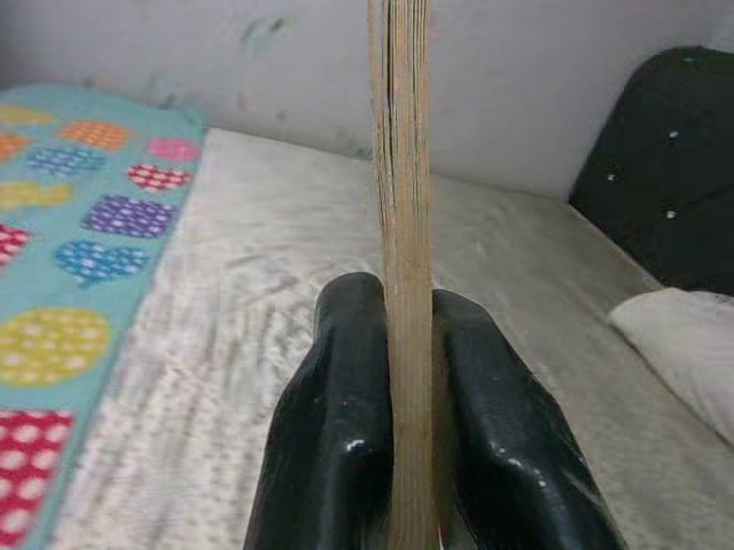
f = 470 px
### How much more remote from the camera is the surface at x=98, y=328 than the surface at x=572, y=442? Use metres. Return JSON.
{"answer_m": 0.525}

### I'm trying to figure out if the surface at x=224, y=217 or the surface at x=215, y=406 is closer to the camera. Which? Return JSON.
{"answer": "surface at x=215, y=406"}

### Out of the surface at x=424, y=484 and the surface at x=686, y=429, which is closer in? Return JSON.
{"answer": "surface at x=424, y=484"}

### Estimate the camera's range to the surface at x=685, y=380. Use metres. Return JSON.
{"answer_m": 0.815}

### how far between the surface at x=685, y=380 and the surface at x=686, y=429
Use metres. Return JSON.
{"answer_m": 0.092}

